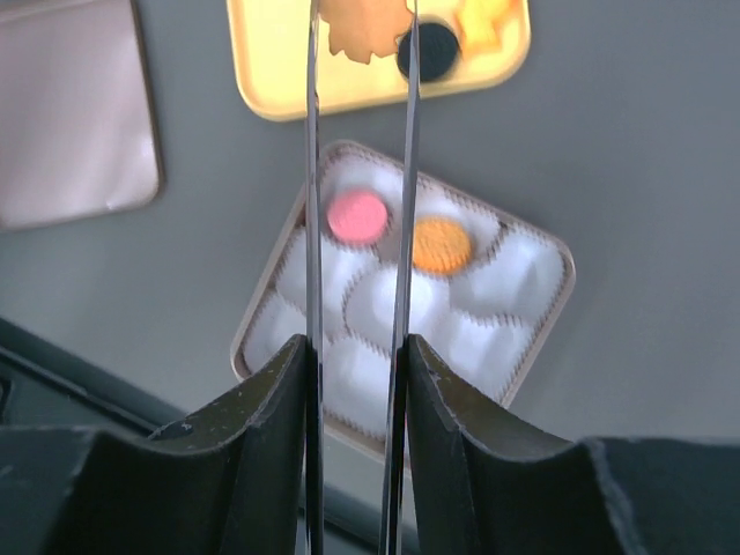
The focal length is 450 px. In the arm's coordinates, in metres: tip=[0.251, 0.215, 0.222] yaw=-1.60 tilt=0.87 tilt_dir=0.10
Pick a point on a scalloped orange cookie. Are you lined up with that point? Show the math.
Scalloped orange cookie: pixel (443, 245)
Spot straight below the gripper: (401, 304)
Gap right in the image ≈ 0.032 m
Gap up in the image ≈ 0.044 m
Image right, in the arm's axes = (cos(yaw), sin(yaw)) = (cos(-1.60), sin(-1.60)) = (-0.029, -1.000)
Image up, in the arm's axes = (-sin(yaw), cos(yaw)) = (1.000, -0.029)
Move = gap right · image right + gap up · image up = 0.032 · (-0.029, -1.000) + 0.044 · (1.000, -0.029) = (0.043, -0.033) m
Target = tip + move = (0.251, 0.215) + (0.043, -0.033) = (0.294, 0.182) m
Length of the move = √(0.043² + (-0.033)²) = 0.054 m
Lined up (within 0.02 m)? 0.054 ≥ 0.02, so no
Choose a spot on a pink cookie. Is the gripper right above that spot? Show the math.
Pink cookie: pixel (359, 213)
Spot straight below the gripper: (401, 304)
Gap right in the image ≈ -0.030 m
Gap up in the image ≈ 0.068 m
Image right, in the arm's axes = (cos(yaw), sin(yaw)) = (cos(-1.60), sin(-1.60)) = (-0.029, -1.000)
Image up, in the arm's axes = (-sin(yaw), cos(yaw)) = (1.000, -0.029)
Move = gap right · image right + gap up · image up = -0.030 · (-0.029, -1.000) + 0.068 · (1.000, -0.029) = (0.069, 0.028) m
Target = tip + move = (0.251, 0.215) + (0.069, 0.028) = (0.320, 0.243) m
Length of the move = √(0.069² + 0.028²) = 0.074 m
Lined up (within 0.02 m)? 0.074 ≥ 0.02, so no
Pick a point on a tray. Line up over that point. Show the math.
Tray: pixel (268, 29)
Spot straight below the gripper: (401, 304)
Gap right in the image ≈ -0.106 m
Gap up in the image ≈ 0.218 m
Image right, in the arm's axes = (cos(yaw), sin(yaw)) = (cos(-1.60), sin(-1.60)) = (-0.029, -1.000)
Image up, in the arm's axes = (-sin(yaw), cos(yaw)) = (1.000, -0.029)
Move = gap right · image right + gap up · image up = -0.106 · (-0.029, -1.000) + 0.218 · (1.000, -0.029) = (0.221, 0.100) m
Target = tip + move = (0.251, 0.215) + (0.221, 0.100) = (0.472, 0.315) m
Length of the move = √(0.221² + 0.100²) = 0.243 m
Lined up before the move (within 0.02 m)? 0.243 ≥ 0.02, so no
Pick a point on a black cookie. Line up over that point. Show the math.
Black cookie: pixel (437, 41)
Spot straight below the gripper: (401, 304)
Gap right in the image ≈ 0.026 m
Gap up in the image ≈ 0.193 m
Image right, in the arm's axes = (cos(yaw), sin(yaw)) = (cos(-1.60), sin(-1.60)) = (-0.029, -1.000)
Image up, in the arm's axes = (-sin(yaw), cos(yaw)) = (1.000, -0.029)
Move = gap right · image right + gap up · image up = 0.026 · (-0.029, -1.000) + 0.193 · (1.000, -0.029) = (0.192, -0.032) m
Target = tip + move = (0.251, 0.215) + (0.192, -0.032) = (0.443, 0.183) m
Length of the move = √(0.192² + (-0.032)²) = 0.195 m
Lined up before the move (within 0.02 m)? 0.195 ≥ 0.02, so no
